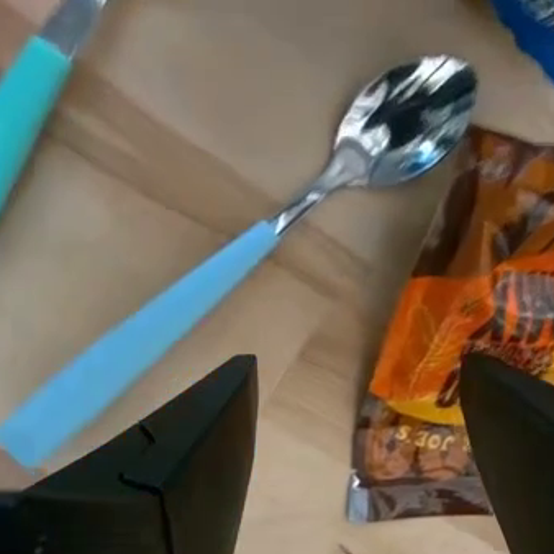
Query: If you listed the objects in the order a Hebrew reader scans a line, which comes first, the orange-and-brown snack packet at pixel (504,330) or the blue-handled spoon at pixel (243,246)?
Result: the orange-and-brown snack packet
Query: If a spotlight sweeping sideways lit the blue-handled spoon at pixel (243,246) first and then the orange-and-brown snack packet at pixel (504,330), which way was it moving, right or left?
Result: right
